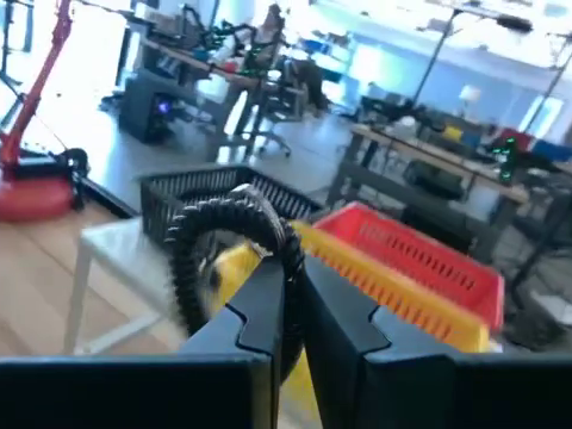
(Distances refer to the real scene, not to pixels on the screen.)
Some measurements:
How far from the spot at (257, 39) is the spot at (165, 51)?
About 2.8 ft
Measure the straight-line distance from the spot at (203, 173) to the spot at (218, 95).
About 11.0 ft
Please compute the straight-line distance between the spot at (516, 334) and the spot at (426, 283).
About 8.6 ft
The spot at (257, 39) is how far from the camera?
About 11.7 ft
